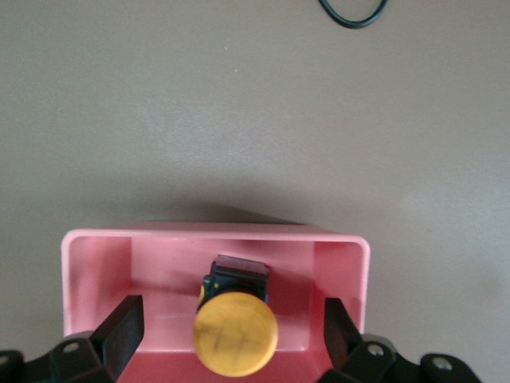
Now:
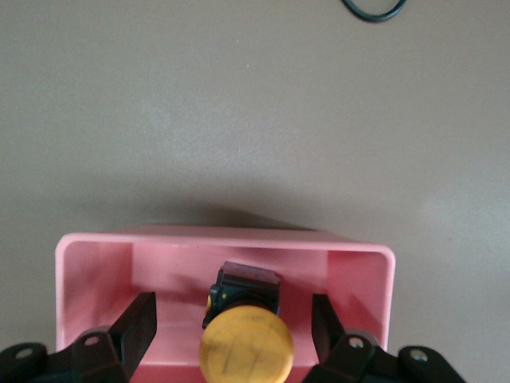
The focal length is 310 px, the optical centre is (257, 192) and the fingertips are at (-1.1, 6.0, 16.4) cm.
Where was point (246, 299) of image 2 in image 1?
[236, 287]
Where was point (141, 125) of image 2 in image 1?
[137, 128]
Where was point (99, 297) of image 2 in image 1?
[101, 288]
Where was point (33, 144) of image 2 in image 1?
[36, 147]
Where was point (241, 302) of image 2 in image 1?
[230, 289]
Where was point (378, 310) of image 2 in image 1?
[356, 295]
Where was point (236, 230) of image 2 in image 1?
[227, 225]
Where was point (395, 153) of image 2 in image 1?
[376, 151]
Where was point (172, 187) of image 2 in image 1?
[167, 186]
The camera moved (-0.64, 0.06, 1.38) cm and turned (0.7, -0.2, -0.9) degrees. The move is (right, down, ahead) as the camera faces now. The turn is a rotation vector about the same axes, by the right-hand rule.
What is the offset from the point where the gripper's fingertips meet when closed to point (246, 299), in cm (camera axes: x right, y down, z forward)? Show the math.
Same point in image 1: (236, 287)
Lens distortion: small
Corrected for the turn = (236, 287) rotated by (-0.7, 0.2, 0.9) degrees = (235, 291)
Shift in x = 235 - 246 = -11 px
Pixels from centre = 235 - 257 = -22 px
Depth = (focal length × move right - pixels from centre × move ahead) / shift = (310 × (-0.64) - (-22) × 1.38) / (-11) = (-198.4 - (-30.36)) / (-11) = -168.04 / (-11) = 15.3 cm
Right of the camera = (x - centre x) × depth / focal length = (246 - 257) × 15.3 / 310 = -0.5 cm
Down from the camera = (y - centre y) × depth / focal length = (299 - 192) × 15.3 / 310 = 5.3 cm
Offset = (right, down, depth) - fingertips = (-0.5, 5.3, 15.3) - (-1.1, 6.0, 16.4) = (0.6, -0.7, -1.1) cm
Between the fingers? yes
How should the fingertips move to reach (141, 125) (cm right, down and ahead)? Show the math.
Same point in image 1: (137, 128)
Lens distortion: small
Corrected for the turn = (137, 128) rotated by (-0.7, 0.2, 0.9) degrees = (140, 130)
Shift in y = 130 - 125 = 5 px, too small to triangulate
Depth ≈ 19.3 cm
Right of the camera = (x - centre x) × depth / focal length = (141 - 257) × 19.3 / 310 = -7.2 cm
Down from the camera = (y - centre y) × depth / focal length = (125 - 192) × 19.3 / 310 = -4.2 cm
Offset = (right, down, depth) - fingertips = (-7.2, -4.2, 19.3) - (-1.1, 6.0, 16.4) = (-6.1, -10.2, 2.9) cm
Between the fingers? no
